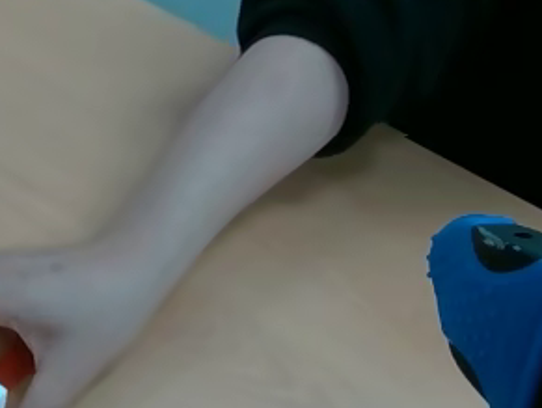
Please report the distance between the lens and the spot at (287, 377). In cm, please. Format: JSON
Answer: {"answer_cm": 42.4}
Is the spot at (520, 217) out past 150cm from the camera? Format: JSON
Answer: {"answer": false}
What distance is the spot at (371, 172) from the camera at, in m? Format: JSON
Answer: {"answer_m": 0.589}
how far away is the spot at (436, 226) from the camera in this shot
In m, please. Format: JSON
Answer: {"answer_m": 0.565}
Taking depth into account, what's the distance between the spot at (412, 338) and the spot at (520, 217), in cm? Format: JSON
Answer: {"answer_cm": 18.5}
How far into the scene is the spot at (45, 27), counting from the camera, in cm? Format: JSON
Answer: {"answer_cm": 59.9}
